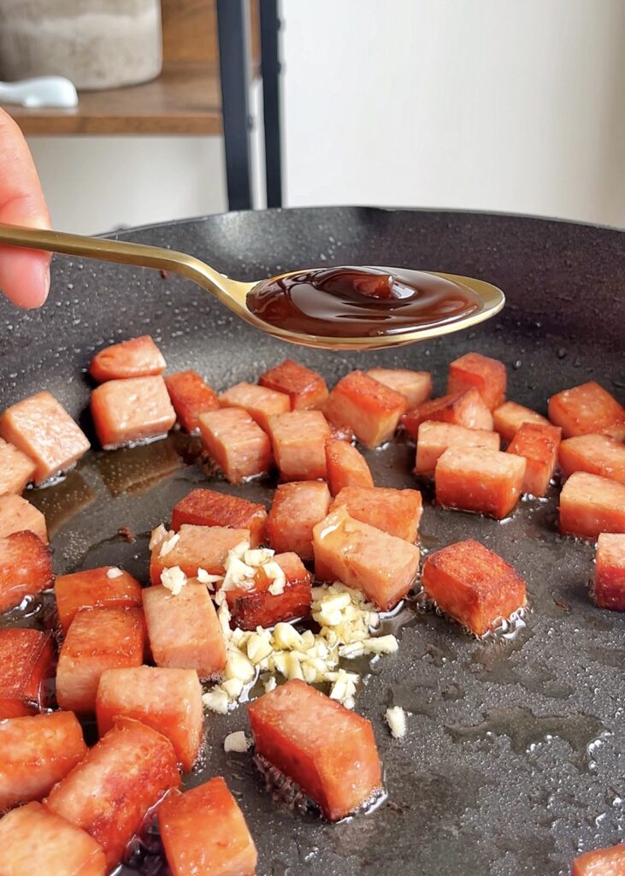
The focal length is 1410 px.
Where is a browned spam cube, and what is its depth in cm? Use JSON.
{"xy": [116, 786], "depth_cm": 26.4}
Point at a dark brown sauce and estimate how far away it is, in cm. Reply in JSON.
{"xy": [361, 300], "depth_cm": 32.5}
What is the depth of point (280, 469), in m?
0.358
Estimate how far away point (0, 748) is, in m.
0.268
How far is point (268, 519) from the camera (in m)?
0.330
